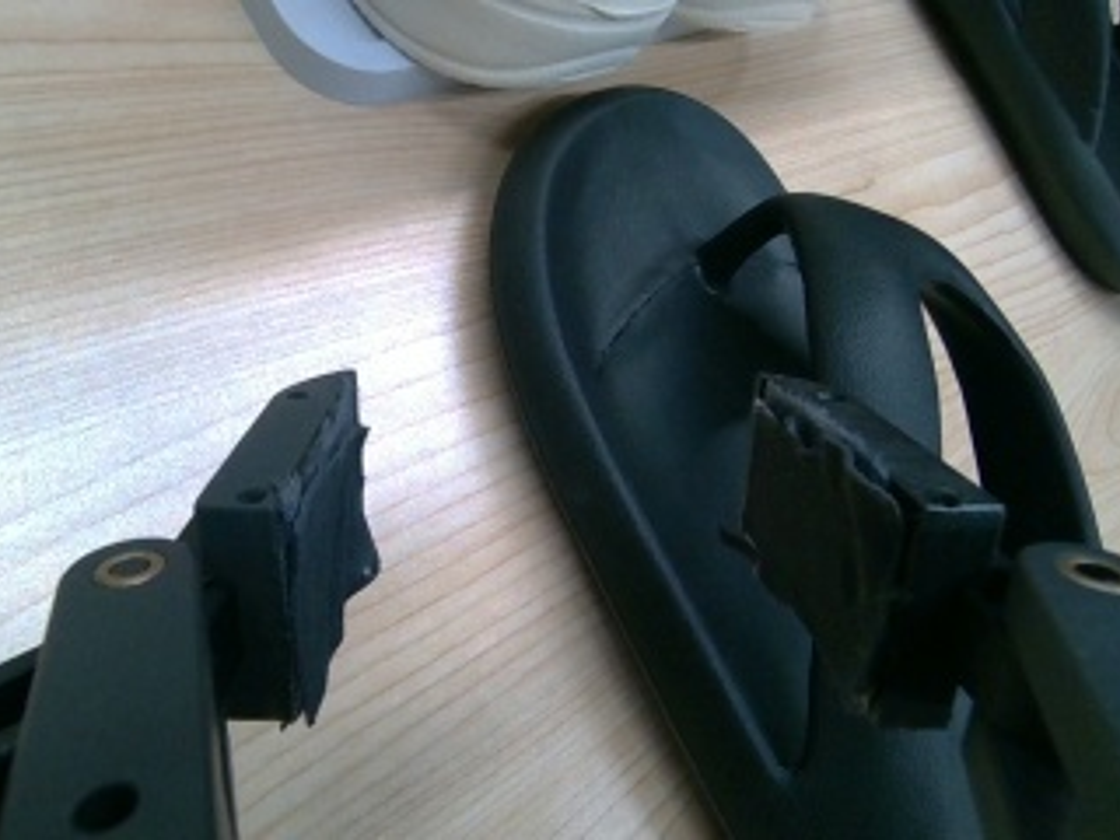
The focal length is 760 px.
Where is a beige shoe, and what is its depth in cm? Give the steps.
Position in the image: (491, 43)
Opposite edges: (393, 43), (645, 43)
Size in pixels = 645 - 393 = 252 px
True size ≈ 6.3 cm
Distance = focal length * true size / size in pixels = 760 * 6.3 / 252 = 19.0 cm
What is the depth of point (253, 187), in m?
0.17
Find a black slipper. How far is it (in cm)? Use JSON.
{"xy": [652, 306], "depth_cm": 19.2}
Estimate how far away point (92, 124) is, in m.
0.16
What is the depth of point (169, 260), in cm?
16.0
